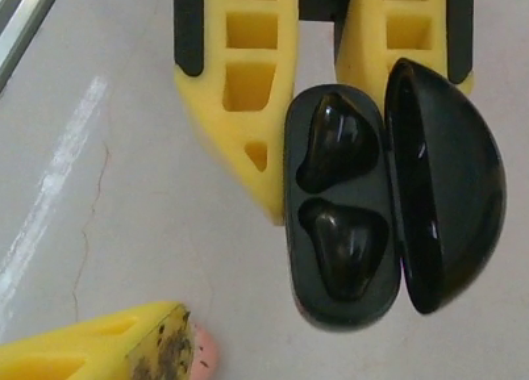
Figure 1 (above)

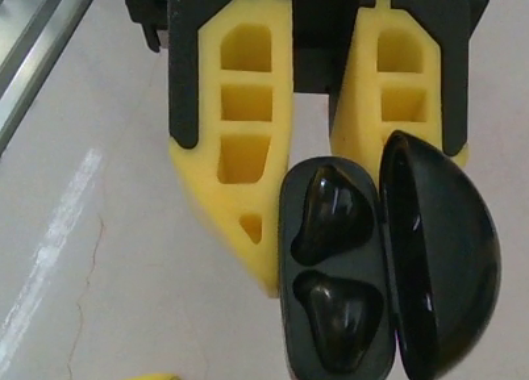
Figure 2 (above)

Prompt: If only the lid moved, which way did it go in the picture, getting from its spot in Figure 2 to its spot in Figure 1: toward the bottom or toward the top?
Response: toward the top

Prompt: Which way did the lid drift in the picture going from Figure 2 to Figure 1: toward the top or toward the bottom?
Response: toward the top

